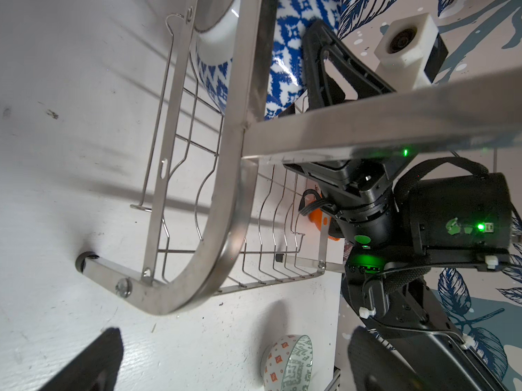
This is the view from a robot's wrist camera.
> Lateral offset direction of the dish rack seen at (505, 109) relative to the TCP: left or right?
Right
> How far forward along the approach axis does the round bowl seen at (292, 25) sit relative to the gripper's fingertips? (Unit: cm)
10.3 cm
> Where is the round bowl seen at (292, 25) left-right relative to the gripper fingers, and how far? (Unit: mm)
Right 36 mm
